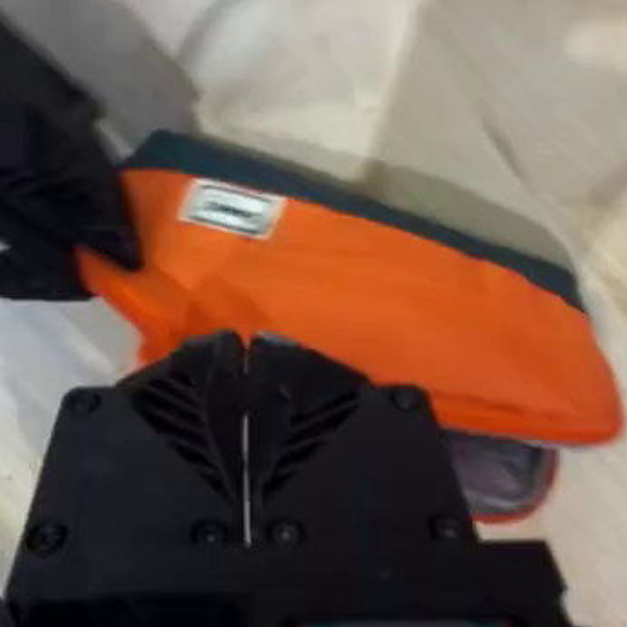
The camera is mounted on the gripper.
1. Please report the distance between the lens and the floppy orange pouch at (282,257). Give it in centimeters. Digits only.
25.6
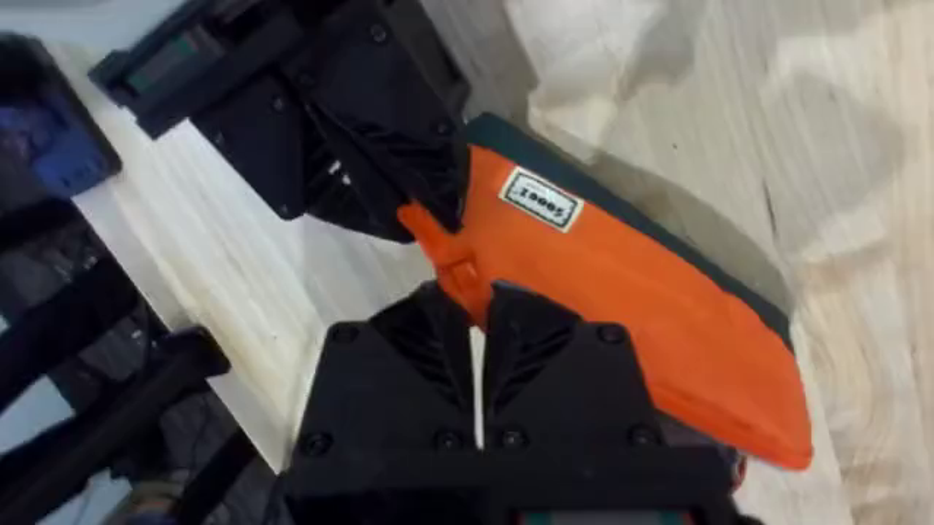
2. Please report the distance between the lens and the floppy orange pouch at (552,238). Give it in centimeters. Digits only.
24.4
